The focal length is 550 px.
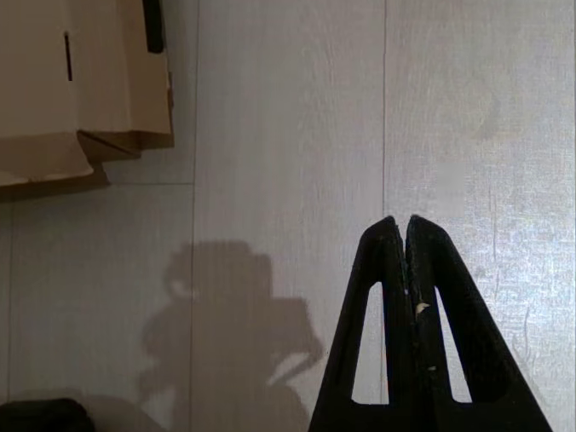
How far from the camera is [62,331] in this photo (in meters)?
0.655

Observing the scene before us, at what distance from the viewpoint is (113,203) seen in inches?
25.76

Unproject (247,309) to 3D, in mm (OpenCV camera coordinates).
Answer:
(-44, 106, 621)

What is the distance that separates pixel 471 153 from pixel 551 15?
0.586ft

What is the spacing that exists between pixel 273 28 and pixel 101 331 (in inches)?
15.55

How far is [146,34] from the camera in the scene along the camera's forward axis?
55.1 centimetres

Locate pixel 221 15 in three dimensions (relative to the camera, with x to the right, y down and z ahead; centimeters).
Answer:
(-7.3, -22.4, 64.7)

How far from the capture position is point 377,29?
24.38 inches

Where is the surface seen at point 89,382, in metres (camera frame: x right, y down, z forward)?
(-0.225, 0.191, 0.645)

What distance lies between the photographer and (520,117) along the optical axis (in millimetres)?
591

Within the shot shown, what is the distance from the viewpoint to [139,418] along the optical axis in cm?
63.1

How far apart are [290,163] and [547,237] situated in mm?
298

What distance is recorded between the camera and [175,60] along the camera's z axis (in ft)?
2.141

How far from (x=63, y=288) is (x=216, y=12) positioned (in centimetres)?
35.9

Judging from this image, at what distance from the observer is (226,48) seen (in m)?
0.644

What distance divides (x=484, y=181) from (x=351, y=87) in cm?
18.2

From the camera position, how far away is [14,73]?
0.515 m

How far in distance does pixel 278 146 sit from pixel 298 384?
0.877 ft
